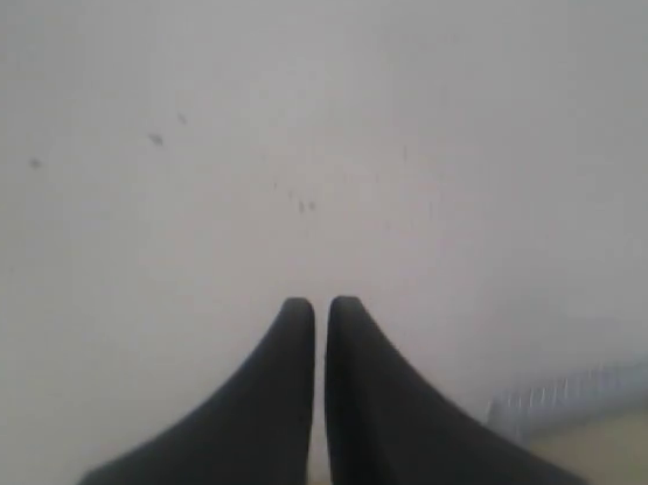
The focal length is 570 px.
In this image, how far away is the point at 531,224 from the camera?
1.755 ft

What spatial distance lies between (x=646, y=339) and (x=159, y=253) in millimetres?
490

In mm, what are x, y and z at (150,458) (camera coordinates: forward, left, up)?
(65, 19, -24)

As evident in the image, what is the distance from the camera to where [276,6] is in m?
0.423

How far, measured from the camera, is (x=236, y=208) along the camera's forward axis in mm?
486

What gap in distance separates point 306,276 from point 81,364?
216 millimetres

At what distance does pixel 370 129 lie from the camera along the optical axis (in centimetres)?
47.4

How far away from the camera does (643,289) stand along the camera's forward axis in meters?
0.577

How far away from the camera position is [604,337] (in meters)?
0.593

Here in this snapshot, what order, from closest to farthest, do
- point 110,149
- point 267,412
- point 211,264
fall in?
point 267,412 → point 110,149 → point 211,264

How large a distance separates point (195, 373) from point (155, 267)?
11.6 cm

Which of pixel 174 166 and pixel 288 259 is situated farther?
pixel 288 259

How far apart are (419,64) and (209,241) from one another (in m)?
0.229

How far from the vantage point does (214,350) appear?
540 mm

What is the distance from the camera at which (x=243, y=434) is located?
0.219 feet

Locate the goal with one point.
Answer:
[587, 393]

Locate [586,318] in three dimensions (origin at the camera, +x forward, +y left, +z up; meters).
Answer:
(0.581, -0.261, -0.075)

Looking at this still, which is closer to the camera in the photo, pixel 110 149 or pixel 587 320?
pixel 110 149
